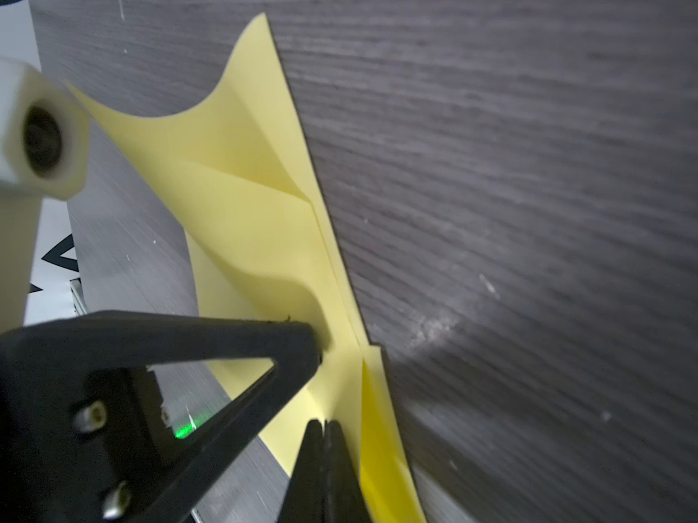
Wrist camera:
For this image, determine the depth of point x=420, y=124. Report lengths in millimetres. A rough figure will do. Somewhere near 70 mm.
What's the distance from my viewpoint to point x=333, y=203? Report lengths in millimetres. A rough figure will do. It's roughly 90 mm from the lens.
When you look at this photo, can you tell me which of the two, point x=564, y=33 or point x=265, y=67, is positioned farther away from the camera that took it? Point x=265, y=67 is farther.
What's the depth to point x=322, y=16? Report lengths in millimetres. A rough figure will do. That's 78 mm.
